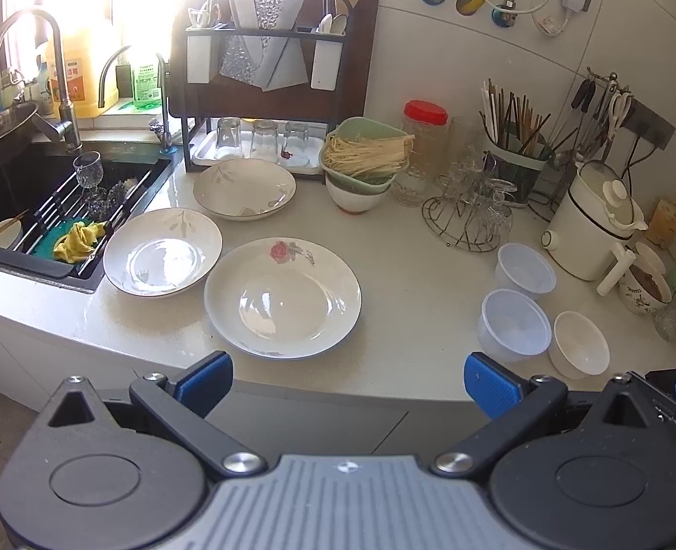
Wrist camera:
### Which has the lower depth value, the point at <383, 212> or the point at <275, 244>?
the point at <275, 244>

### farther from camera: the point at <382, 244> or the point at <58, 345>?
the point at <382, 244>

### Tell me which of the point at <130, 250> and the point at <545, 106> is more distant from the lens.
the point at <545, 106>

